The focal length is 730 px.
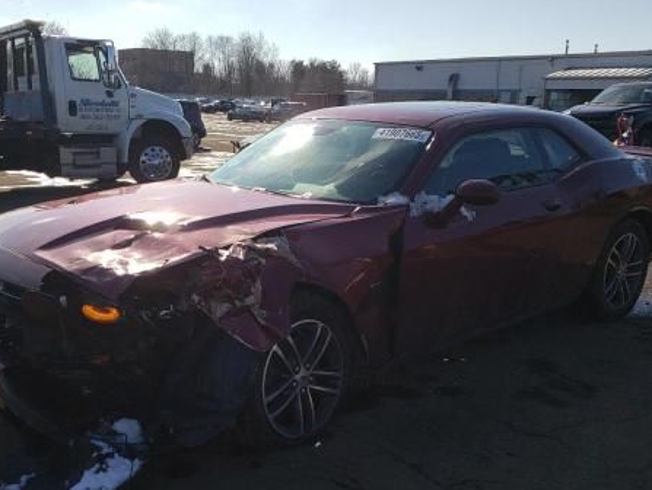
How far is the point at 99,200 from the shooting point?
4.02m

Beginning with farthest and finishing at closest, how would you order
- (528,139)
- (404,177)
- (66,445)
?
1. (528,139)
2. (404,177)
3. (66,445)

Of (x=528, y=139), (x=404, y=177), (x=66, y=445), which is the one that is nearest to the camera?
(x=66, y=445)

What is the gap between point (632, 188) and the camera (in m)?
5.41

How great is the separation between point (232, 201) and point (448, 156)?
50.6 inches

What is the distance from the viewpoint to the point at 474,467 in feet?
10.9

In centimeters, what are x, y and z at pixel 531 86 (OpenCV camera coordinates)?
(1601, -1229, 5758)

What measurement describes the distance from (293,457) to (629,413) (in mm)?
1890

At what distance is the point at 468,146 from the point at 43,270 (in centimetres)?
254

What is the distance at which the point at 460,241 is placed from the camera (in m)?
4.02

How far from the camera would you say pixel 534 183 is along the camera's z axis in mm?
4745

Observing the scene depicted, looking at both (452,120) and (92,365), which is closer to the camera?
(92,365)

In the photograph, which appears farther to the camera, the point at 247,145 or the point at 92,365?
the point at 247,145

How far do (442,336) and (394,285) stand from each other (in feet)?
1.79

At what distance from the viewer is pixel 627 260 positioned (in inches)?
219

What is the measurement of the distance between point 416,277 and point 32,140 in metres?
10.8

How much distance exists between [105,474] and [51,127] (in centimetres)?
1132

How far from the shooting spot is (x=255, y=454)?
335cm

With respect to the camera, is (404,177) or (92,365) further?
(404,177)

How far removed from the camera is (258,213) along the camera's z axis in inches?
141

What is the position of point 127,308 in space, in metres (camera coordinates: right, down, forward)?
(-0.76, 0.24, 2.79)

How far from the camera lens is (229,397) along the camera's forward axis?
2987 millimetres

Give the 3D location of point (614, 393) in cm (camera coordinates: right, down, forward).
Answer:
(168, 86, 421)
